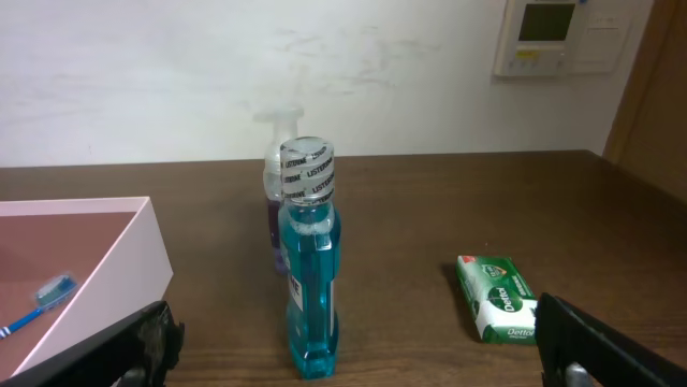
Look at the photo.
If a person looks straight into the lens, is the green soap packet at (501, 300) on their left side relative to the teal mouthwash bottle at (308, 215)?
Yes.
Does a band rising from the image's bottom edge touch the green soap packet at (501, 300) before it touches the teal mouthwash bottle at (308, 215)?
Yes.
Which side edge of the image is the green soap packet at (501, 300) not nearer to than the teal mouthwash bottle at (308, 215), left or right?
Left.
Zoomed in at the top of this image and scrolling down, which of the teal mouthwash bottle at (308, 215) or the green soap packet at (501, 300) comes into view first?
The teal mouthwash bottle.
